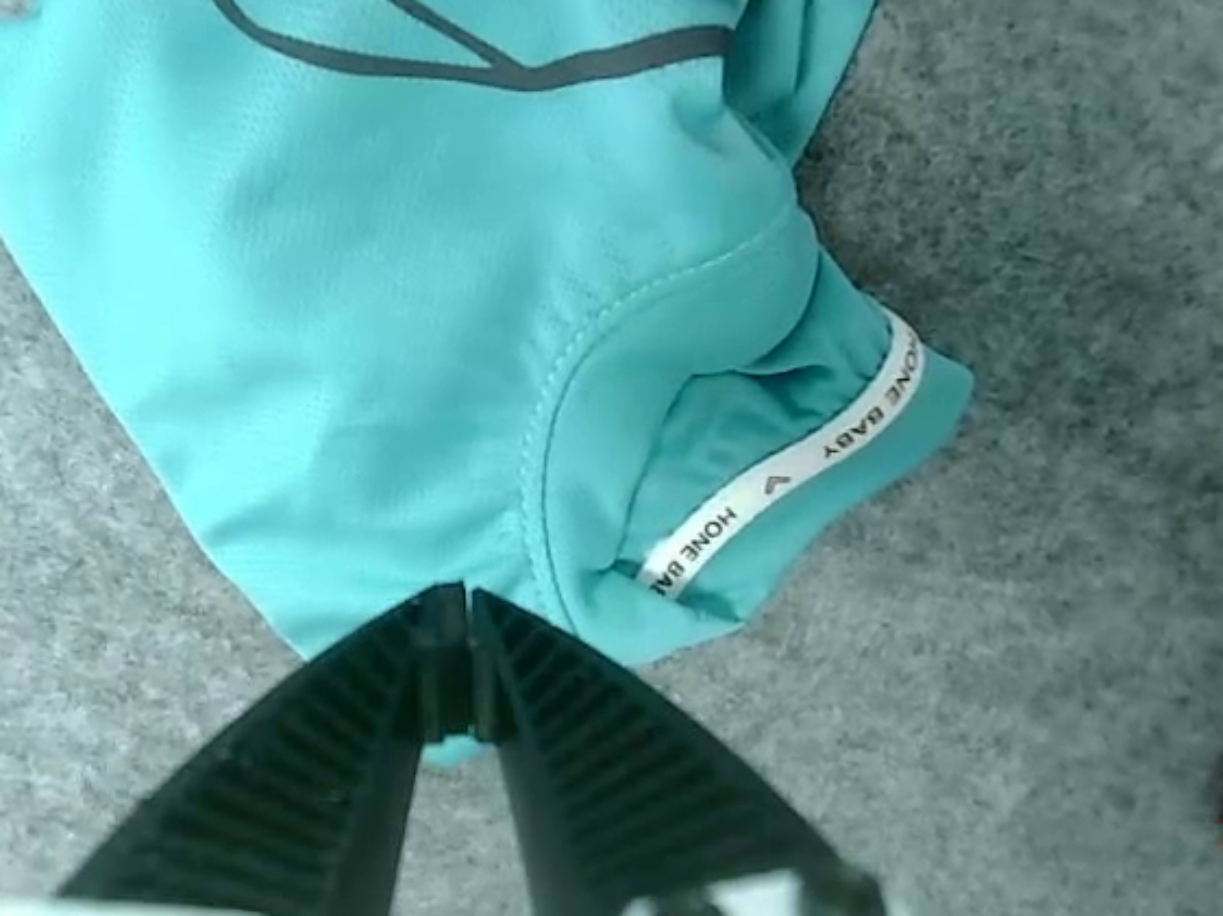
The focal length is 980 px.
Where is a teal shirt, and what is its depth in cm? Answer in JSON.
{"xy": [334, 270], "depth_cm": 15.8}
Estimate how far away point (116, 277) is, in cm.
16.1
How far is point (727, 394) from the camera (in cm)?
18.0
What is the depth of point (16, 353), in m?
0.206
